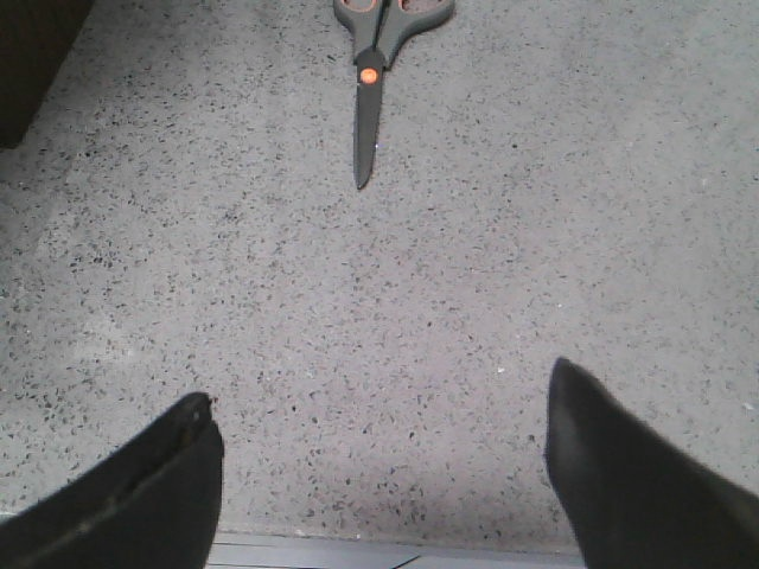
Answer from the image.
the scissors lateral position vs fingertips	left 0.2 cm
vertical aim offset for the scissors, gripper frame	up 8.5 cm
